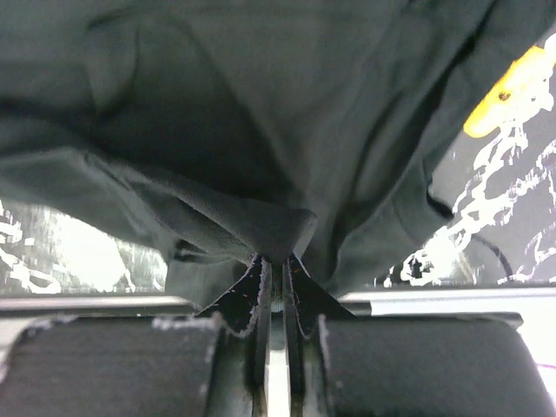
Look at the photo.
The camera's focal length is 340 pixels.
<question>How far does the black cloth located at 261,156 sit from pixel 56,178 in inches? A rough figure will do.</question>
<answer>5 inches.</answer>
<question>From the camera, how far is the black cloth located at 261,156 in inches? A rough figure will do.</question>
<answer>8 inches.</answer>
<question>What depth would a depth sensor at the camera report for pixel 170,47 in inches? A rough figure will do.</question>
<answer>6 inches.</answer>
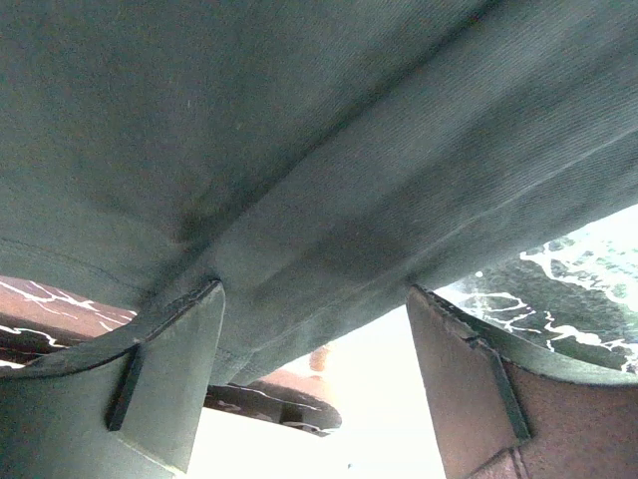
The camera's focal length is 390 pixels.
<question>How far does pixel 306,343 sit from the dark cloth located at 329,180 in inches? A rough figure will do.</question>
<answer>4 inches.</answer>
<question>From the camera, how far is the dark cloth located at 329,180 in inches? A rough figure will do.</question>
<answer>5 inches.</answer>
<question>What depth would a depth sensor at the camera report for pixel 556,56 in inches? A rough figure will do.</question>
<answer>4 inches.</answer>
